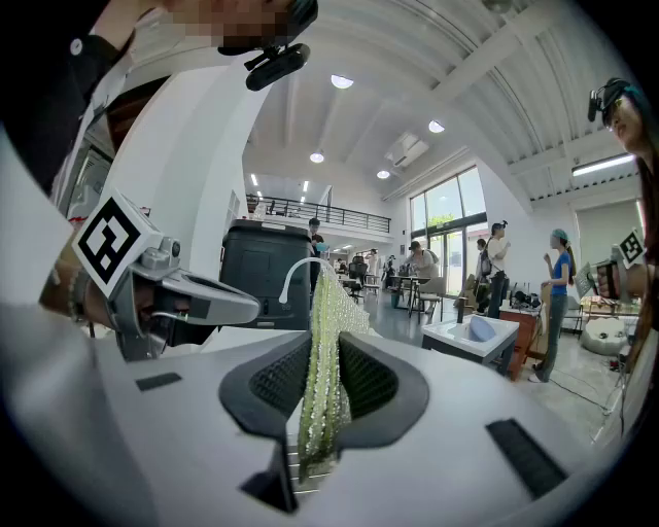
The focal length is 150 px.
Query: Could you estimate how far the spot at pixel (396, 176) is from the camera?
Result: About 5.73 metres.
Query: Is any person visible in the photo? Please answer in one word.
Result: Yes
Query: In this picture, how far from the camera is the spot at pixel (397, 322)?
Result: About 2.41 metres.
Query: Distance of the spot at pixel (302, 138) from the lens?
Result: About 4.66 metres.
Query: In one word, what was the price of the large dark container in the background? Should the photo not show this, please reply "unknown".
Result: Unknown
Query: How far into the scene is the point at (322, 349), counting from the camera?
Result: About 0.09 metres.
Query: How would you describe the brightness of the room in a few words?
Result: Bright and well lit
